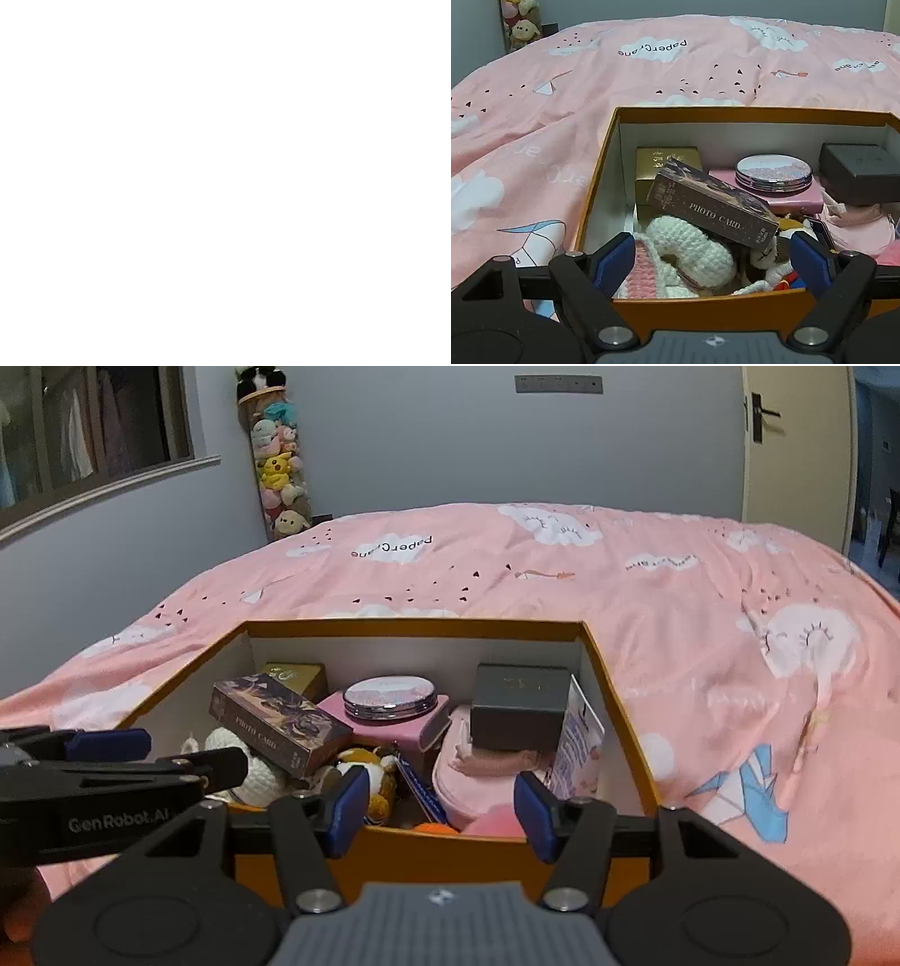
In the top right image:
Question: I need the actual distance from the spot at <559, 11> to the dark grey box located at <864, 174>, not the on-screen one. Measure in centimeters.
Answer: That's roughly 222.8 cm.

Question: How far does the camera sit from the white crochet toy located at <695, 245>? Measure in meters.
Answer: 0.211 m or so.

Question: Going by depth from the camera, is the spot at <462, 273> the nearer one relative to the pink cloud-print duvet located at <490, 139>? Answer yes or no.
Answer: Yes.

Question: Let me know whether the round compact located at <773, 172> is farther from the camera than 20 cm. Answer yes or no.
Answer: Yes.

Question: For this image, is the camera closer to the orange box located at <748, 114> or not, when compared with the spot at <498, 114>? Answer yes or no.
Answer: Yes.

